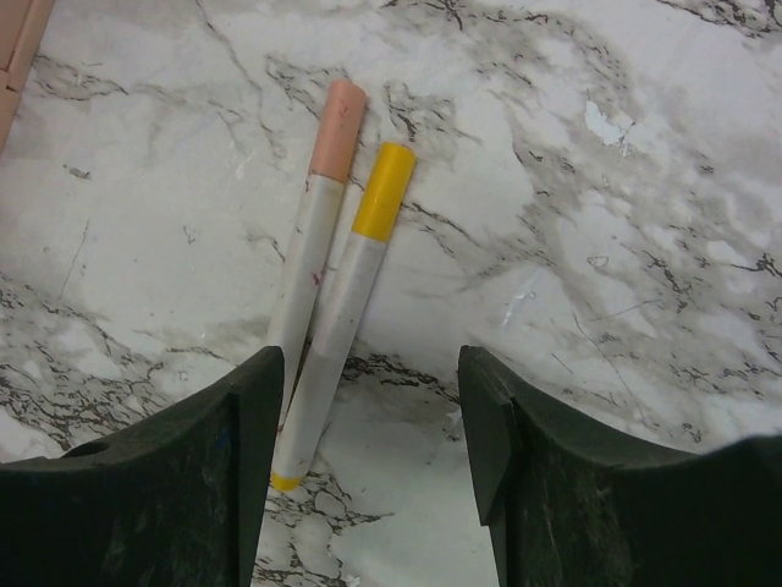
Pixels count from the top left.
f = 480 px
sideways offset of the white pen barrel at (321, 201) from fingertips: left: 1.6 centimeters
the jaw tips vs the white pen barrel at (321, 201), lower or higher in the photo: lower
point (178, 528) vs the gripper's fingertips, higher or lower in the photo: lower
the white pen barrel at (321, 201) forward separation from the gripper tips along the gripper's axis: 4.3 centimeters
